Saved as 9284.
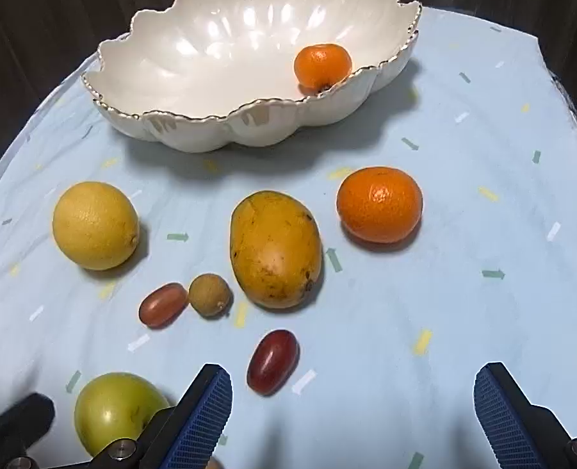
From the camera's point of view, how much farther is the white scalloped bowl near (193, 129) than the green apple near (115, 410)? 0.086m farther.
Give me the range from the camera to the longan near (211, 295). The longan near (211, 295) sits about 0.203m away.
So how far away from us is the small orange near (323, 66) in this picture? 0.283m or so.
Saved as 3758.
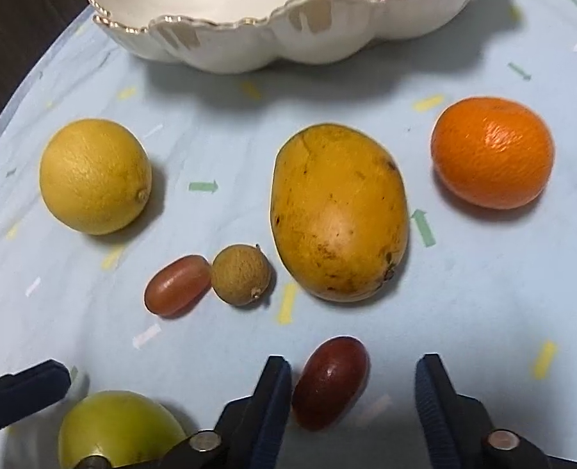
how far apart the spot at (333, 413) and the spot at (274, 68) I'd say 0.180m.
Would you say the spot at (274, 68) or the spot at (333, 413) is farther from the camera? The spot at (274, 68) is more distant.
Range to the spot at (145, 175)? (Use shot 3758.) 0.172m, roughly.
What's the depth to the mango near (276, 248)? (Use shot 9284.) Maybe 0.193m.
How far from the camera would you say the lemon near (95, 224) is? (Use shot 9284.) Around 0.213m.
